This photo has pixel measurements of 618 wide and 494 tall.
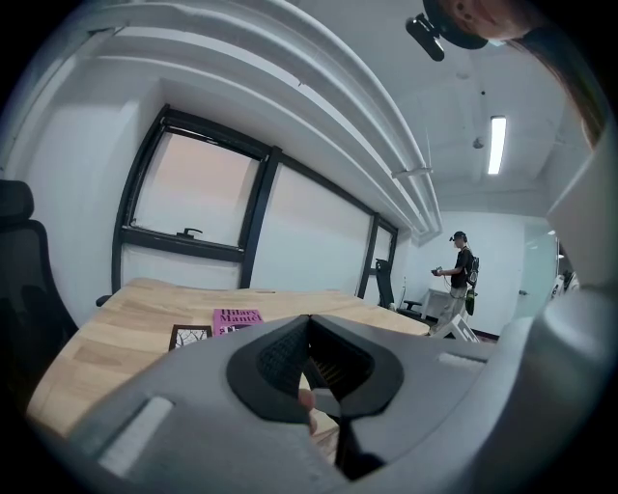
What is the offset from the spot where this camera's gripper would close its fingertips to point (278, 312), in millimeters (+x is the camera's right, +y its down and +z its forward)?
(-142, 243, 491)

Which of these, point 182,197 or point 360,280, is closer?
point 182,197

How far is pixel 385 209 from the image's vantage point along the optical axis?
190.6cm

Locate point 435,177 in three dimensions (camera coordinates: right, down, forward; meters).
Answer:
(2.963, -1.604, 2.615)

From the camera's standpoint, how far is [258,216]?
101.7cm

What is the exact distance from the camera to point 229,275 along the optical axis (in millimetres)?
1010

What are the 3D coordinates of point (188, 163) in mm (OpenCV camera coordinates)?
(-824, -560, 752)

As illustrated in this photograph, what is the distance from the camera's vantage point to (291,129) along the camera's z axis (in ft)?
2.782

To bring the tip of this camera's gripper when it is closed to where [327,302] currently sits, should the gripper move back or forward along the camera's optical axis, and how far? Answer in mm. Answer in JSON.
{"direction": "forward", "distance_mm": 753}

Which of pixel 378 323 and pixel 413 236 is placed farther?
pixel 413 236

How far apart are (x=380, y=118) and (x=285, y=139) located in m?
0.722

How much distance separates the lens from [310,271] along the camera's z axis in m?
1.487

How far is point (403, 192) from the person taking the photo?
1.721m

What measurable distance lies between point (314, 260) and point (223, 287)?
2.899 feet

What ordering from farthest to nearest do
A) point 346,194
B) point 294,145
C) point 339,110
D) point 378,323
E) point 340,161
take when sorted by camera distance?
point 346,194 → point 340,161 → point 294,145 → point 339,110 → point 378,323

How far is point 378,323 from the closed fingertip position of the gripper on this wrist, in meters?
0.729

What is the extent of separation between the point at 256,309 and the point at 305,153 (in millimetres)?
1175

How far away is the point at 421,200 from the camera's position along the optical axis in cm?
171.3

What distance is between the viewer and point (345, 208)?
1729mm

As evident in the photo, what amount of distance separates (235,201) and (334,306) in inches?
39.45

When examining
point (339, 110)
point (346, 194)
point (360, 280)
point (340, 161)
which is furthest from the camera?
point (360, 280)

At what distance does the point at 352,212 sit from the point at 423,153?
215.1 cm

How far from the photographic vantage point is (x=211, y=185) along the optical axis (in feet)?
2.884

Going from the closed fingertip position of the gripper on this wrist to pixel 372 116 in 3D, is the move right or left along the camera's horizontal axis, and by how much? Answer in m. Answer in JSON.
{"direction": "right", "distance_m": 0.444}

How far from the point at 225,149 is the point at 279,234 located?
0.806 meters

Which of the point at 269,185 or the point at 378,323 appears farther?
the point at 269,185

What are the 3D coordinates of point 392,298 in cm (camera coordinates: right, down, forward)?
(112.1, 72.5, 174.2)
